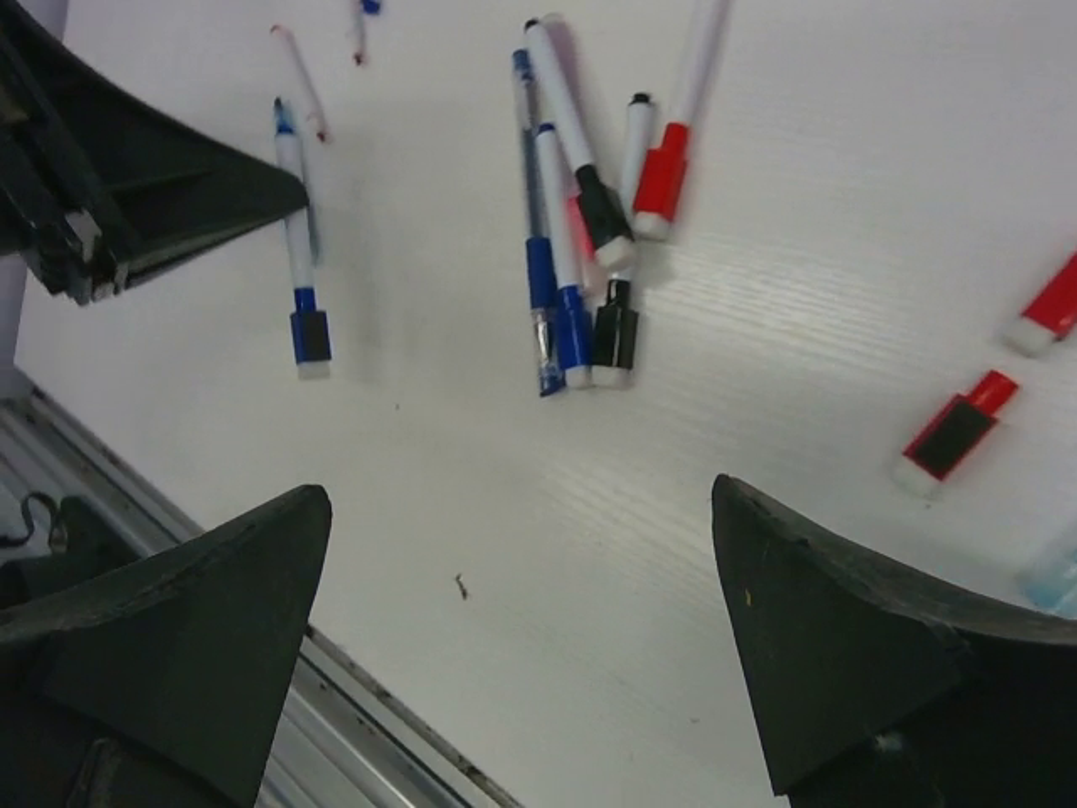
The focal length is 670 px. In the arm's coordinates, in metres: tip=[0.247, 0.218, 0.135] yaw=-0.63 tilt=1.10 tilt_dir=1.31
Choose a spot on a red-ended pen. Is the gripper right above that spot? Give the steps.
Red-ended pen: pixel (966, 419)
Spot straight below the gripper: (703, 487)
Error right in the picture ≈ 0.082 m
Error up in the picture ≈ 0.018 m
Picture right, in the arm's axes = (cos(yaw), sin(yaw)) = (cos(-0.63), sin(-0.63)) = (0.808, -0.589)
Picture up, in the arm's axes = (-sin(yaw), cos(yaw)) = (0.589, 0.808)
Move = error right × picture right + error up × picture up = 0.082 × (0.808, -0.589) + 0.018 × (0.589, 0.808) = (0.077, -0.034) m
Goal = tip + move = (0.247, 0.218) + (0.077, -0.034) = (0.324, 0.184) m
Length of the move = √(0.077² + (-0.034)²) = 0.084 m
Lined up (within 0.02 m)? 0.084 ≥ 0.02, so no
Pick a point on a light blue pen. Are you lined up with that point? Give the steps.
Light blue pen: pixel (541, 256)
Spot straight below the gripper: (703, 487)
Error right in the picture ≈ -0.060 m
Error up in the picture ≈ 0.092 m
Picture right, in the arm's axes = (cos(yaw), sin(yaw)) = (cos(-0.63), sin(-0.63)) = (0.808, -0.589)
Picture up, in the arm's axes = (-sin(yaw), cos(yaw)) = (0.589, 0.808)
Move = error right × picture right + error up × picture up = -0.060 × (0.808, -0.589) + 0.092 × (0.589, 0.808) = (0.006, 0.110) m
Goal = tip + move = (0.247, 0.218) + (0.006, 0.110) = (0.253, 0.328) m
Length of the move = √(0.006² + 0.110²) = 0.110 m
Lined up (within 0.02 m)? 0.110 ≥ 0.02, so no
